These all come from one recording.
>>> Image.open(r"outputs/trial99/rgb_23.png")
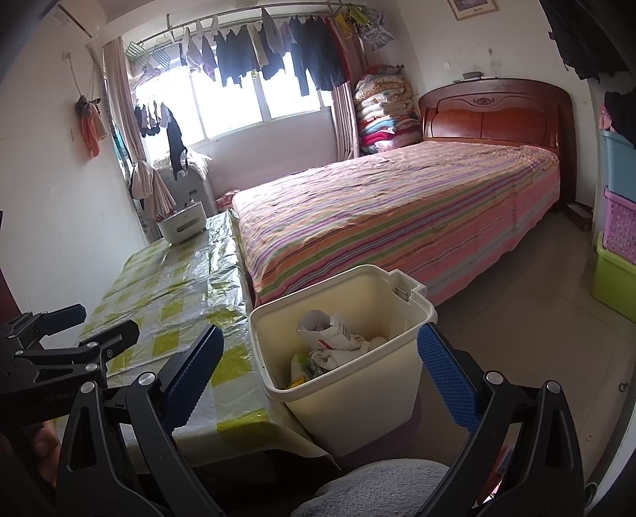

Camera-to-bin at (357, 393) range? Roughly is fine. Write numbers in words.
two hundred sixty-two millimetres
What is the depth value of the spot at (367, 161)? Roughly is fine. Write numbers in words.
one thousand five hundred forty millimetres
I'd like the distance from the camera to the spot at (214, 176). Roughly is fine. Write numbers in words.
two thousand five hundred sixty-nine millimetres
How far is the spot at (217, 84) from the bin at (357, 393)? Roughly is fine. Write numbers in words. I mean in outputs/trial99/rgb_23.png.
two thousand nine hundred ninety-two millimetres
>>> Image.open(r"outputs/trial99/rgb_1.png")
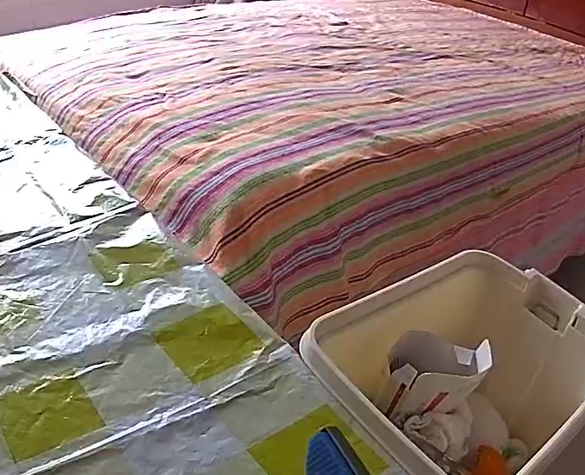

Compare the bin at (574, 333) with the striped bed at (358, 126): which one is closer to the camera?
the bin
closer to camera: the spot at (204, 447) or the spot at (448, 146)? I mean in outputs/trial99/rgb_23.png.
the spot at (204, 447)
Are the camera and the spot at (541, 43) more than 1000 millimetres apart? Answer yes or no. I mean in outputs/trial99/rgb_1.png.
yes
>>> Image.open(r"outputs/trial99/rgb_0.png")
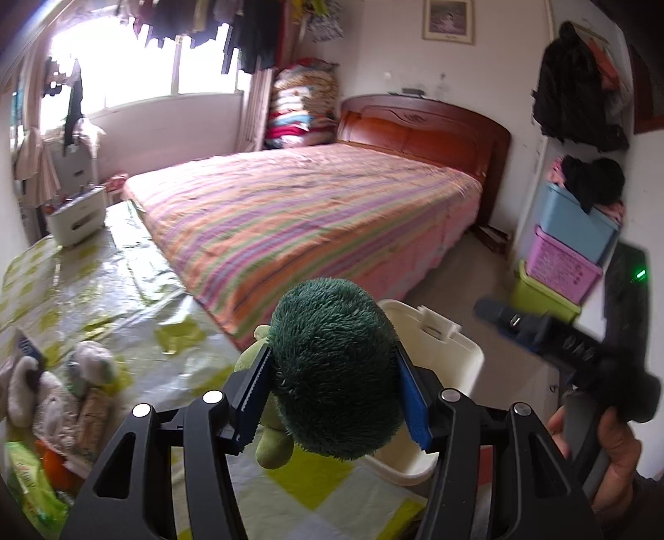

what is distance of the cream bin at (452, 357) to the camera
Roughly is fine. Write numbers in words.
three hundred eighteen millimetres
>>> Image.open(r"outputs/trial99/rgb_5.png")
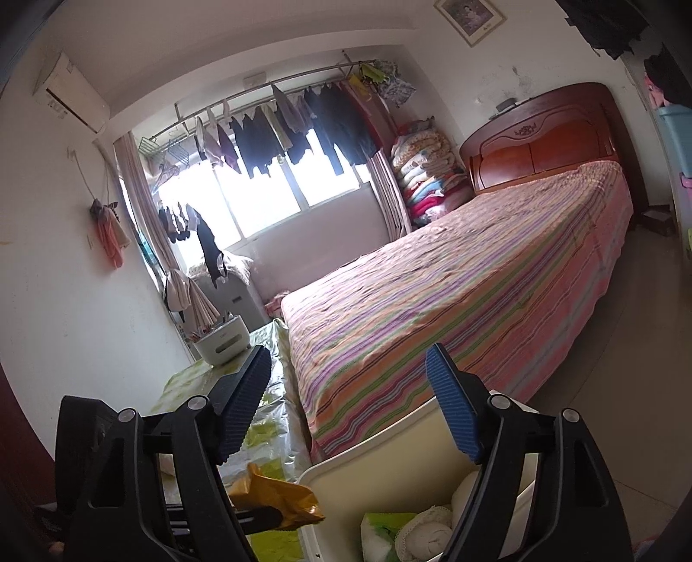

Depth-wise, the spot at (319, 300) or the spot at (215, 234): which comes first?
the spot at (319, 300)
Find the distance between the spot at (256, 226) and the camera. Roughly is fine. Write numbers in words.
two thousand seven hundred sixty-eight millimetres
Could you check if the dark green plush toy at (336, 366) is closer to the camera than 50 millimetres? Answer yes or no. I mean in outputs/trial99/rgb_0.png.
no
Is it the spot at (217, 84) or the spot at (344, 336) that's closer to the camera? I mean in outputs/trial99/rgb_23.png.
the spot at (344, 336)
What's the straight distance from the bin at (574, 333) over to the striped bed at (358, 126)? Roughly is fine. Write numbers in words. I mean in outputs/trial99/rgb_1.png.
three hundred seventy-eight millimetres
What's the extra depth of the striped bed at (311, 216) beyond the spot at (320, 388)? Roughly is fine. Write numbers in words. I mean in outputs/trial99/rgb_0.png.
four hundred eighty-nine millimetres
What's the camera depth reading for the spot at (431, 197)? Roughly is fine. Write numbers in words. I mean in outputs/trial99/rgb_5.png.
two thousand four hundred eighty-six millimetres
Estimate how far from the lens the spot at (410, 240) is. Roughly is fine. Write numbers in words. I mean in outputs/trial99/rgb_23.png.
six hundred eighteen millimetres
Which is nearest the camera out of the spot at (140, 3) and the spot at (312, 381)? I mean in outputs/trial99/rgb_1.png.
the spot at (312, 381)
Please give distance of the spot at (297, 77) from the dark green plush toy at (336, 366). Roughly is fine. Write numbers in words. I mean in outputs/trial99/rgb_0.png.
two thousand eight hundred seventy-six millimetres
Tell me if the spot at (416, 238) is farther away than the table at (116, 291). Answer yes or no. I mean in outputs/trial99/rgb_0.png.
yes
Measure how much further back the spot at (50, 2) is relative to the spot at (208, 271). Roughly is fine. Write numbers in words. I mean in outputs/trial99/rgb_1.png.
two thousand thirty-three millimetres
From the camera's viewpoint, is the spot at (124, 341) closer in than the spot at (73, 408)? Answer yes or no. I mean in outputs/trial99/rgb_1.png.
no
